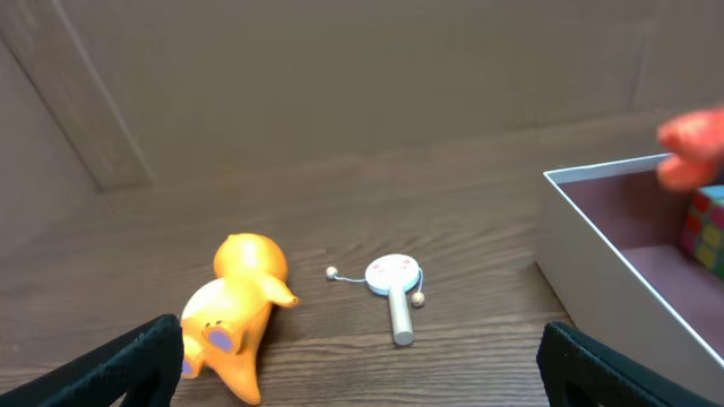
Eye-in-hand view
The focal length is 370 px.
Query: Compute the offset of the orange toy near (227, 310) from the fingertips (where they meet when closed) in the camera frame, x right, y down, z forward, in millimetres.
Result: (-91, 38, 152)
